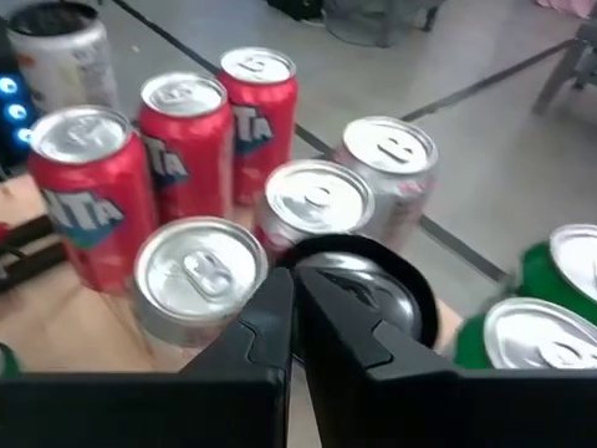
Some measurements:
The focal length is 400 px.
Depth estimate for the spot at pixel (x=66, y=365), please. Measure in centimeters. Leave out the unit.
38.4

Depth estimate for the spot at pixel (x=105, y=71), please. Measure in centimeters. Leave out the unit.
25.9

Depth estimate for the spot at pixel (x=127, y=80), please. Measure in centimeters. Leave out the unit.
229.0

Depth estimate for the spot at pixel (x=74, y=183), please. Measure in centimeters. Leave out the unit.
20.6

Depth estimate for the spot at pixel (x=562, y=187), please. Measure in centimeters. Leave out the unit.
201.0

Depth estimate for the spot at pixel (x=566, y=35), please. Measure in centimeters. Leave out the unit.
335.1

